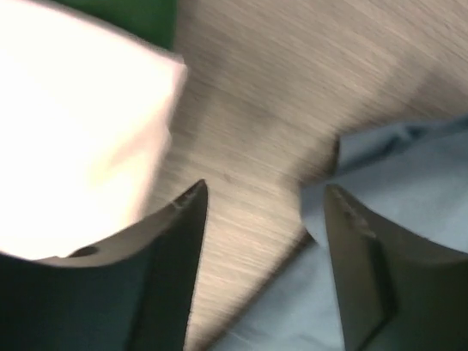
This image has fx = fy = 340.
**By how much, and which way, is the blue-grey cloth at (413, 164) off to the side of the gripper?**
Right 0.083 meters.

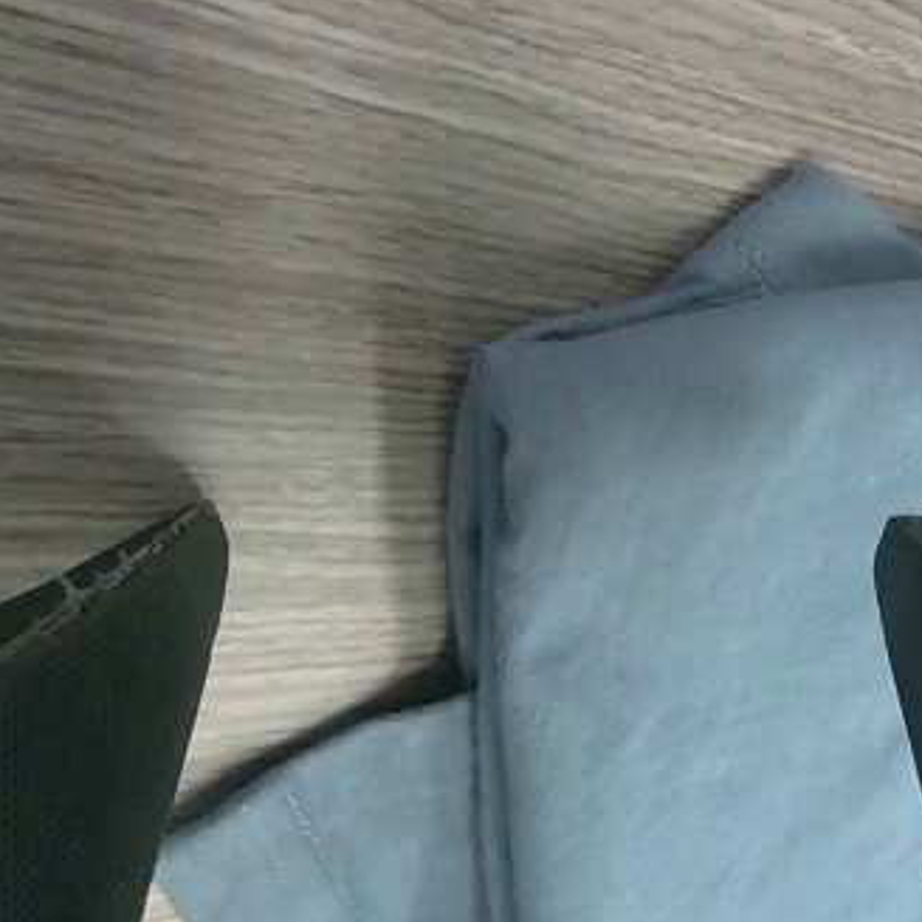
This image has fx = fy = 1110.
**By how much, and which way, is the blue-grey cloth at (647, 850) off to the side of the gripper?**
Right 0.014 meters.

